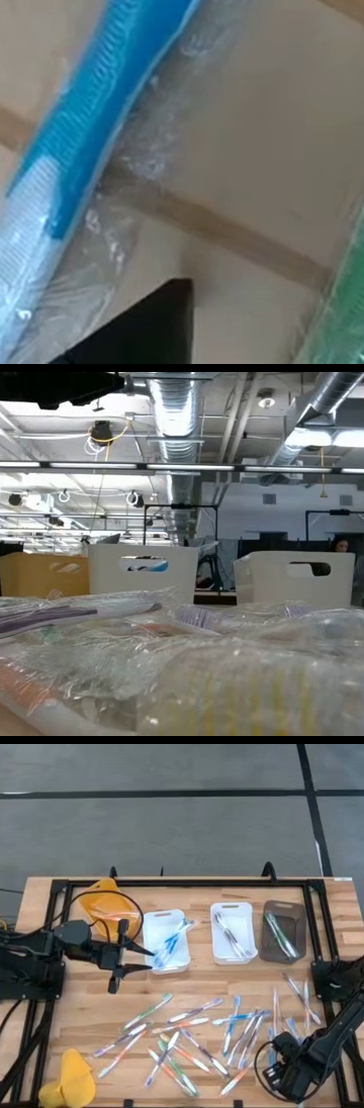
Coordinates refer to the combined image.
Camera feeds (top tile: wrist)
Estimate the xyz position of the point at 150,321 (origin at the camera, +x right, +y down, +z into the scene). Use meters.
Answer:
(-0.004, 0.019, 0.086)

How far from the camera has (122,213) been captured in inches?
3.99

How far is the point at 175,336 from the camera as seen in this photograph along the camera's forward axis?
87 mm

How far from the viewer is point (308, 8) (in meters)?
0.083

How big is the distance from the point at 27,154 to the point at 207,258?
3.3 cm

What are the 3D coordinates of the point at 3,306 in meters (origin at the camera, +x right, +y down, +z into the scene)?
(-0.030, 0.021, 0.106)

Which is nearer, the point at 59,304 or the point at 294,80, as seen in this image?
the point at 294,80

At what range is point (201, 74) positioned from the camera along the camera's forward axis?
0.089 meters

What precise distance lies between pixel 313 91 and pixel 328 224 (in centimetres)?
2.2

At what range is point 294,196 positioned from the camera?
95 mm

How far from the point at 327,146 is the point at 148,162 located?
2.7 cm

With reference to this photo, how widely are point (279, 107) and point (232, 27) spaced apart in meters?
0.013

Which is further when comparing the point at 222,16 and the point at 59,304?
the point at 59,304

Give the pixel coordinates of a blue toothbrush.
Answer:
(109, 84)

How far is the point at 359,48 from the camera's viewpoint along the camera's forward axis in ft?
0.276

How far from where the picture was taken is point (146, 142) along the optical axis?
0.313 ft

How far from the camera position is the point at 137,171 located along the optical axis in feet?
0.320
